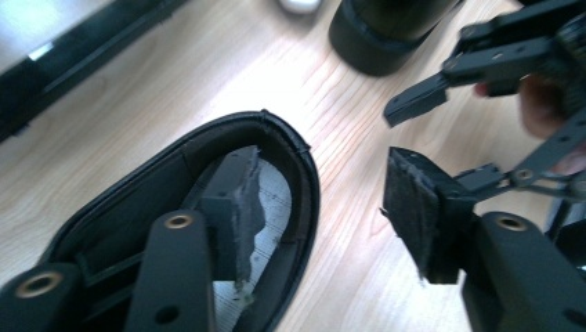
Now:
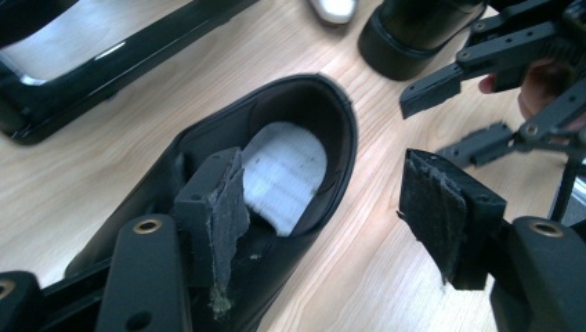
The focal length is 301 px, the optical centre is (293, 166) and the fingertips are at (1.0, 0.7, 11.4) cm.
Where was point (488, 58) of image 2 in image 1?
[476, 71]
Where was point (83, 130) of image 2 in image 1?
out of view
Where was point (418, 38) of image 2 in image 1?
[398, 27]
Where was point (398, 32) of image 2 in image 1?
[376, 21]
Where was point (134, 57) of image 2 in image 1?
[46, 76]
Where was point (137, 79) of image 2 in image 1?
[53, 104]
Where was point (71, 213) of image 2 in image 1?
out of view
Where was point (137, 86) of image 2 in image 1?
[56, 112]
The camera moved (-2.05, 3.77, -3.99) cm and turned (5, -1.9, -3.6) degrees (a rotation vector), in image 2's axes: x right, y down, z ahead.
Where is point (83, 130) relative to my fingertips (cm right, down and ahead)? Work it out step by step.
Match in image 1: out of view, so can't triangulate
Depth: about 22.1 cm
Right of the camera: about -15.6 cm
Down from the camera: about -2.6 cm
From the fingertips = (right, down, depth) - fingertips = (-15.6, -2.6, 22.1) - (1.0, 0.7, 11.4) = (-16.6, -3.3, 10.7) cm
Would closing now pinch that exact spot? no
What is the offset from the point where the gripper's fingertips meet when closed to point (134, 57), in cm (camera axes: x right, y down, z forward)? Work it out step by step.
Match in image 1: (46, 76)
Lens distortion: small
Without the rotation = (46, 76) rotated by (-5, 1.9, 3.6) degrees = (73, 92)
Parallax in x = 73 - 134 = -61 px
Pixels from centre = 73 - 293 = -220 px
Depth = (focal length * move right - pixels from centre * move ahead) / parallax = (301 * (-2.05) - (-220) * (-3.99)) / (-61) = (-617.05 - 877.8) / (-61) = -1494.85 / (-61) = 24.5 cm
Right of the camera = (x - centre x) * depth / focal length = (134 - 293) * 24.5 / 301 = -12.9 cm
Down from the camera = (y - centre y) * depth / focal length = (57 - 166) * 24.5 / 301 = -8.9 cm
From the fingertips = (right, down, depth) - fingertips = (-12.9, -8.9, 24.5) - (1.0, 0.7, 11.4) = (-13.9, -9.6, 13.1) cm
Would closing now pinch that exact spot? no
